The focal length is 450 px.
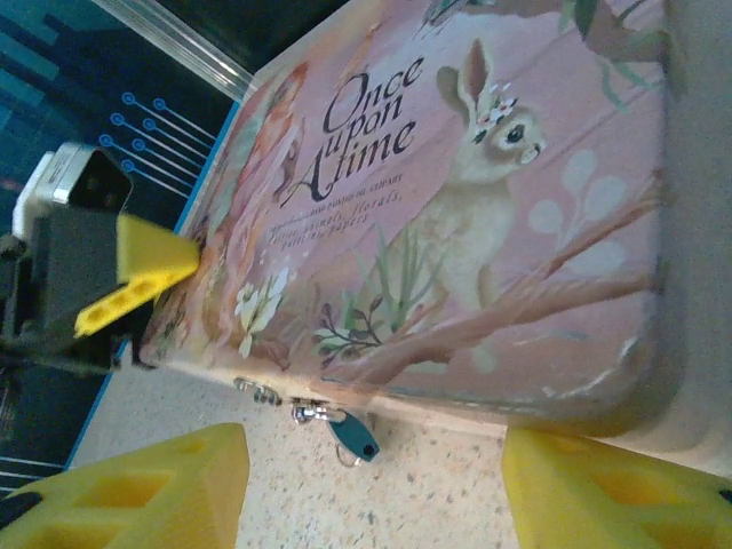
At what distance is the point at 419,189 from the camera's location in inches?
4.45

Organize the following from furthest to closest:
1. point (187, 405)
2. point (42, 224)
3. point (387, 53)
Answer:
point (187, 405) → point (42, 224) → point (387, 53)

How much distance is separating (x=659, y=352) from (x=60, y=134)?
0.756 meters

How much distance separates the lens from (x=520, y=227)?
8.5 centimetres

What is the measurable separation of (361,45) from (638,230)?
0.150m

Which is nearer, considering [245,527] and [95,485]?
[95,485]

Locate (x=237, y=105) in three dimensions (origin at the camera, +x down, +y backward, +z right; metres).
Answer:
(-0.295, -0.757, -0.222)

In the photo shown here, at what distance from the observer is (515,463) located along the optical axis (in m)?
0.087

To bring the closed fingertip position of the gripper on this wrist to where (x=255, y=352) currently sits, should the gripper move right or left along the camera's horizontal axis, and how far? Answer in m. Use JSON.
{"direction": "left", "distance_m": 0.037}

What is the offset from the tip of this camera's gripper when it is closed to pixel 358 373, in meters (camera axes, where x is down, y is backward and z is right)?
(-0.013, -0.010, -0.003)

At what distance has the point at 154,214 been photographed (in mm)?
695

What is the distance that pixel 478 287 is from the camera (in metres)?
0.086

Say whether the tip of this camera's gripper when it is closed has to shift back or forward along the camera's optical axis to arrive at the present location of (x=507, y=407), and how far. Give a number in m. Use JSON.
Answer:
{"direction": "back", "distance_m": 0.019}

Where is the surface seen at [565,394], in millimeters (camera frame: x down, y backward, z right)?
(17, -67, 30)

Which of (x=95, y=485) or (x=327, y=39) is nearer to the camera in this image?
(x=95, y=485)

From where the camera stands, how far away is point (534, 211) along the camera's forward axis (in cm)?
8.4

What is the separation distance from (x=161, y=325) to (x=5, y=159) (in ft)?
1.781

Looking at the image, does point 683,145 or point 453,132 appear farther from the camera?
point 453,132

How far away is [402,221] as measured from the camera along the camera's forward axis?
11.3 centimetres

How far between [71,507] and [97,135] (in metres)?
0.723

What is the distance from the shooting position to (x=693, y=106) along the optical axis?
0.075 m

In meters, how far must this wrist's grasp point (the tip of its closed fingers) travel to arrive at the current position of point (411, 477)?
0.103

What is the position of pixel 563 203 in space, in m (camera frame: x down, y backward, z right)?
(-0.014, -0.079, 0.035)

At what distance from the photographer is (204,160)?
741 millimetres

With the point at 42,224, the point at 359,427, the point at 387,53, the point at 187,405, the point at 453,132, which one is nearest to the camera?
the point at 453,132

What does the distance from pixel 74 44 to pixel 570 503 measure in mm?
798

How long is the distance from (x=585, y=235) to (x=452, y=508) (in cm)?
12.9
